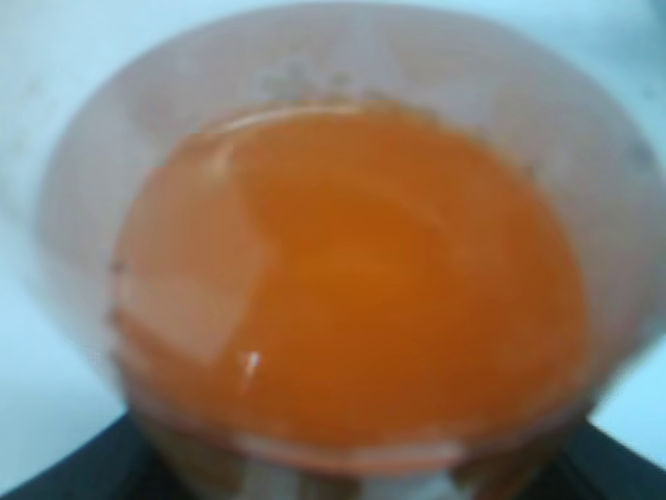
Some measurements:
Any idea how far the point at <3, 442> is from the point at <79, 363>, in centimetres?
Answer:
I'd say 3.7 cm.
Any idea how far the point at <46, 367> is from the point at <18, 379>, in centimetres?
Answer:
I'd say 1.1 cm.
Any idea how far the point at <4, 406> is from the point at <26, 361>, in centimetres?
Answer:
I'd say 1.9 cm.
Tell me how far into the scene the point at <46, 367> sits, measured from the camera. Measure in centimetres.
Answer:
It's about 21.0 cm away.
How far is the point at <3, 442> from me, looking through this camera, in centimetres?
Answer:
About 19.2 cm from the camera.
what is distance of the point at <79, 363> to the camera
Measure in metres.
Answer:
Somewhere near 0.212 m.
